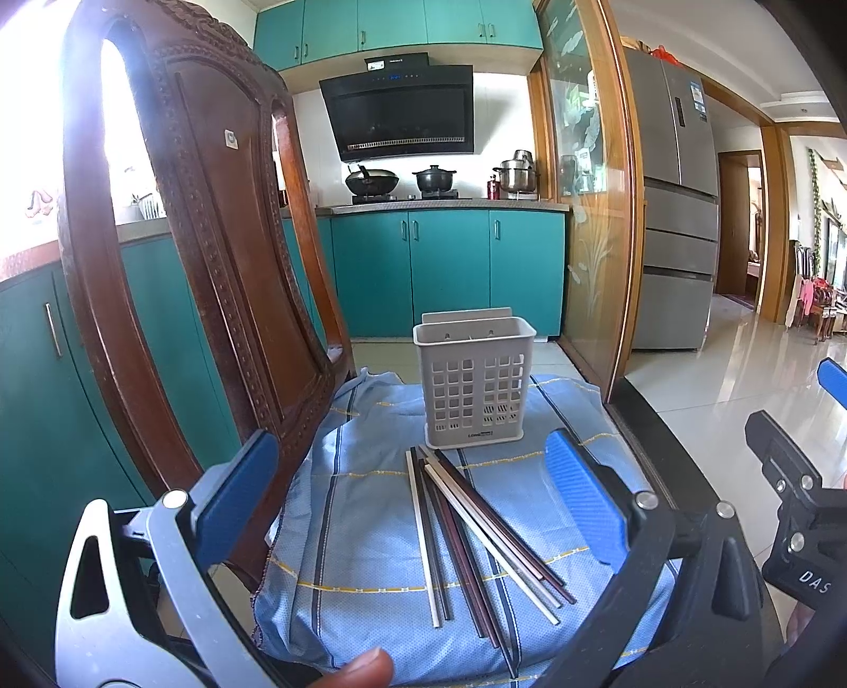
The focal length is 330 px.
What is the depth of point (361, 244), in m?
1.674
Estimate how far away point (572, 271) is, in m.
1.548
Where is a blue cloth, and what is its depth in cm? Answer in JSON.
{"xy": [366, 530], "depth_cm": 29.3}
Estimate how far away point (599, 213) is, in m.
1.161
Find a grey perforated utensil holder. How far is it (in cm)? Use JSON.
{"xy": [474, 381], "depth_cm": 37.8}
